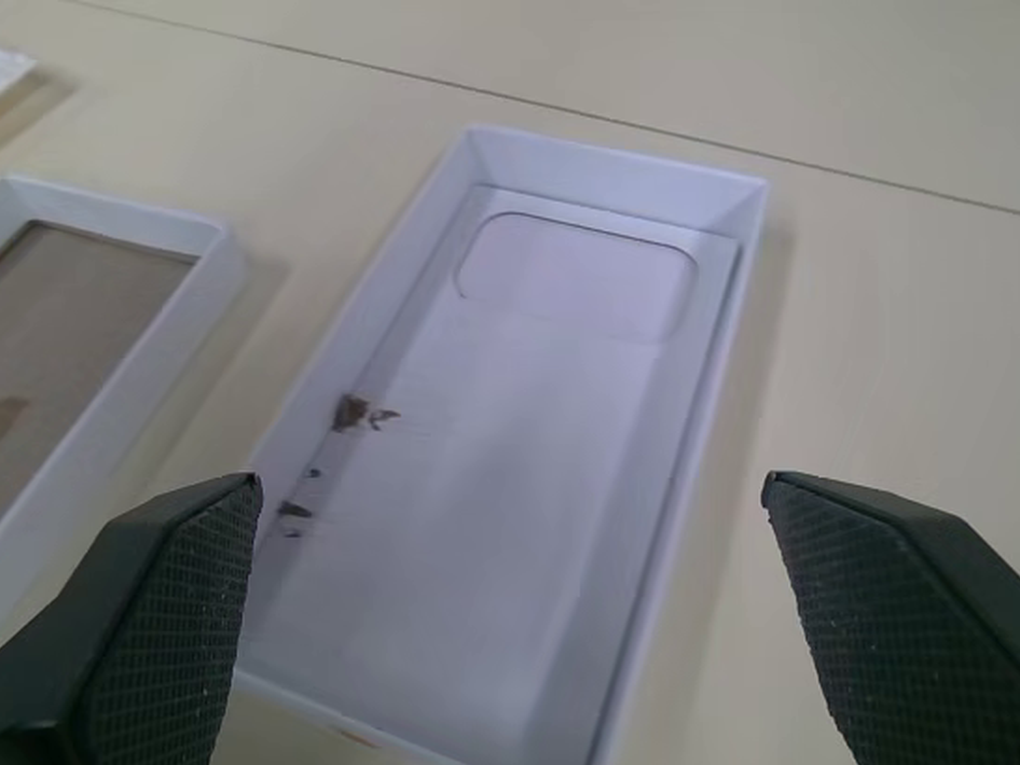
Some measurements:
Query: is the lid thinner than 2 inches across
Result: no
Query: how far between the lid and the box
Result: 7.3 inches
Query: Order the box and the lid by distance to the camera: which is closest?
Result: the lid
